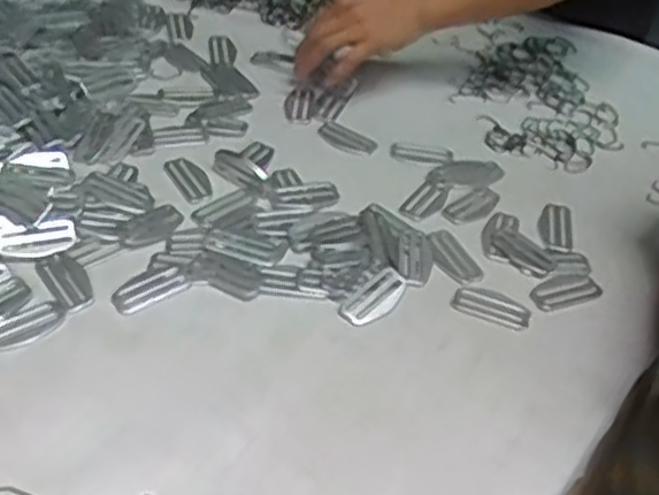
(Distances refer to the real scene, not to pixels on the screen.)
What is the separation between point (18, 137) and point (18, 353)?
233mm

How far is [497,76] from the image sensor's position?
2.814ft

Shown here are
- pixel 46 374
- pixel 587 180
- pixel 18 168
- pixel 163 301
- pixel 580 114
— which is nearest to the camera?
pixel 46 374

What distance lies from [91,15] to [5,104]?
0.19m

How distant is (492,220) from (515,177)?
65 mm

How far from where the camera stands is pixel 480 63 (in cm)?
87.4

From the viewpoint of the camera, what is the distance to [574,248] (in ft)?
2.22

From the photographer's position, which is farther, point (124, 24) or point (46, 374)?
point (124, 24)

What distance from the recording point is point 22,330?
55.9 centimetres

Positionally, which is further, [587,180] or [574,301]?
[587,180]

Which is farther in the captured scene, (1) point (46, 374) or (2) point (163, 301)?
(2) point (163, 301)

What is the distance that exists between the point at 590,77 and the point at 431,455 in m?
0.52

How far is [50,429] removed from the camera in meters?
0.51

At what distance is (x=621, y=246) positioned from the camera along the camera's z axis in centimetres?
68.3

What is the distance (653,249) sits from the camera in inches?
27.58

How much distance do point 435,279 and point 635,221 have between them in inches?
8.50

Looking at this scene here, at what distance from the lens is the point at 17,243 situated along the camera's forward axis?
0.61 m

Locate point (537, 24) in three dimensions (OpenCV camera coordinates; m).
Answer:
(0.243, -0.260, 0.936)

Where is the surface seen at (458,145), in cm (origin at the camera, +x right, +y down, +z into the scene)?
(12.5, -9.9, 77.7)

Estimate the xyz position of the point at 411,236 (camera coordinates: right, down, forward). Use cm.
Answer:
(6.8, -0.9, 66.4)

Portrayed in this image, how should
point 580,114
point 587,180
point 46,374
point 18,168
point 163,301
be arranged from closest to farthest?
point 46,374
point 163,301
point 18,168
point 587,180
point 580,114

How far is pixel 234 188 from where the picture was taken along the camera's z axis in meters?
0.69

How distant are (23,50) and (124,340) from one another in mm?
389
